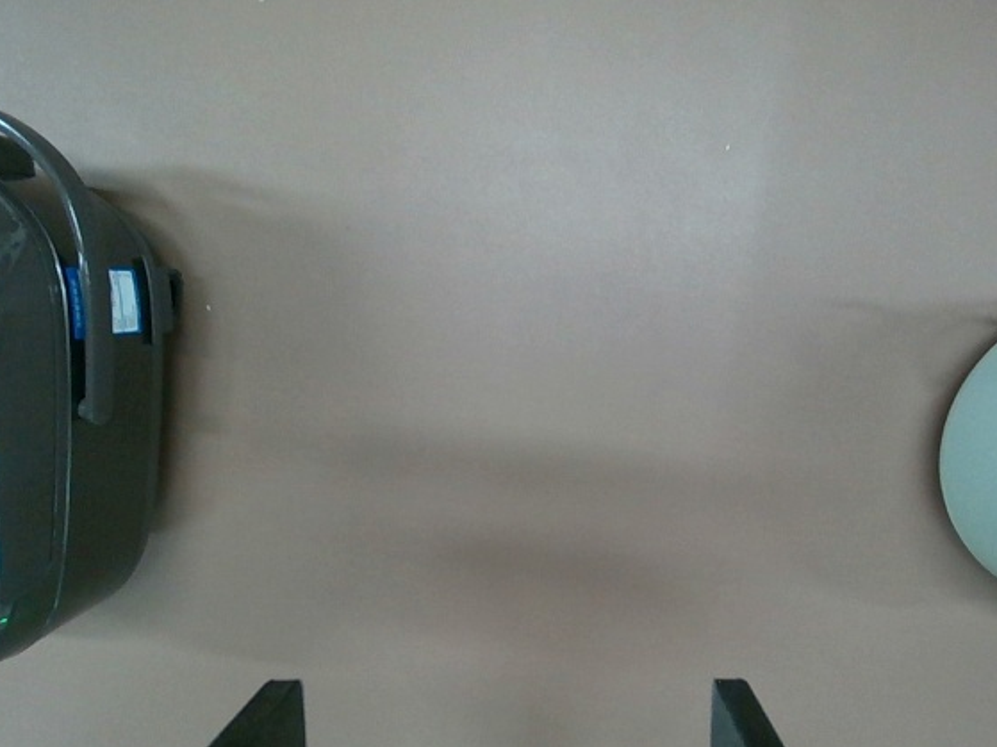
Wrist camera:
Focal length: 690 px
Question: How much more forward travel do the fingers need to be level with the lid near (22, 337)?
Answer: 26.8cm.

Question: You're looking through the wrist camera. How would you move to aim straight at the lid near (22, 337)?
Answer: 31.8cm left / 9.8cm up.

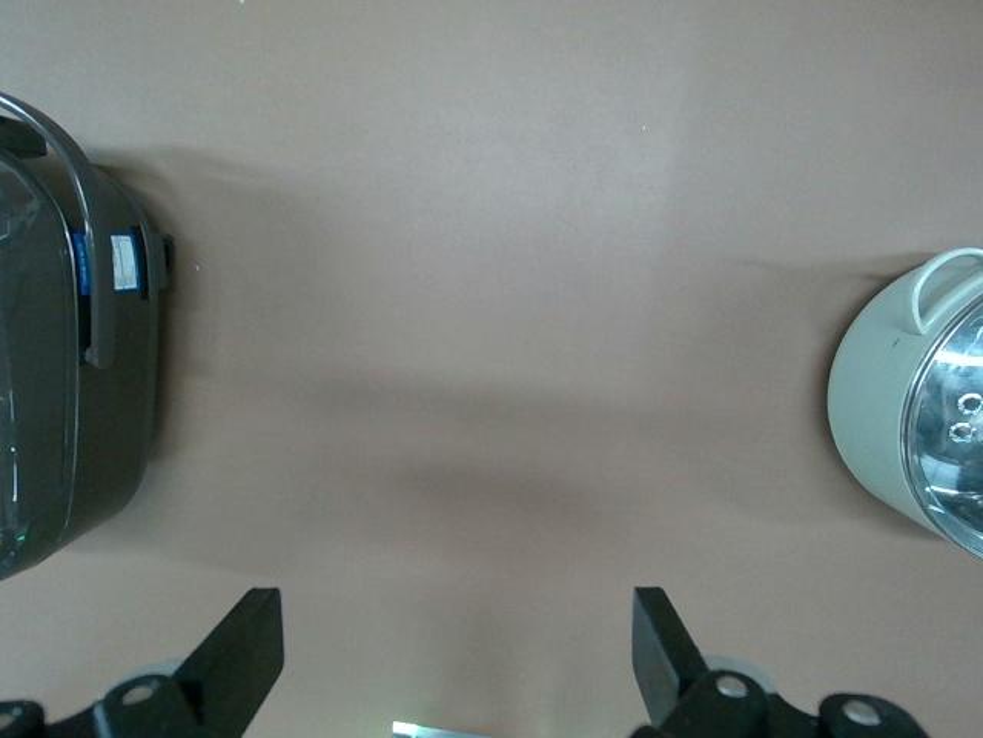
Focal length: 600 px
Question: How much more forward travel do the fingers need to be level with the lid near (39, 334)?
Answer: 26.6cm.

Question: You're looking through the wrist camera. How would you move to aim straight at the lid near (39, 334)?
Answer: 31.9cm left / 6.9cm up.

